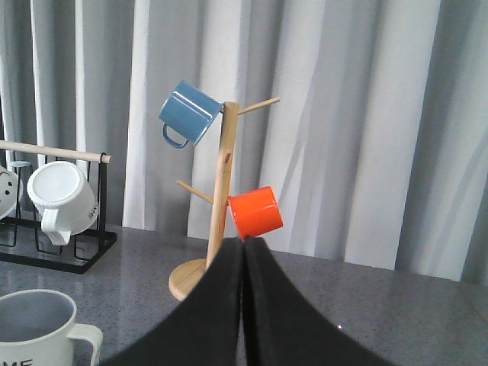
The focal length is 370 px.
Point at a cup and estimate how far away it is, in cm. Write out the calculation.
Position in the image: (188, 110)
Edge pixels: (164, 101), (206, 130)
Size in pixels = sqrt((206 - 164)**2 + (130 - 101)**2) = 51 px
Actual size ~ 6.7 cm
Distance = focal length * actual size / size in pixels = 370 * 6.7 / 51 = 48.6 cm
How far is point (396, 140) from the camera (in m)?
0.646
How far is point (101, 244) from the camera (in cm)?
65.9
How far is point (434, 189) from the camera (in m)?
0.673
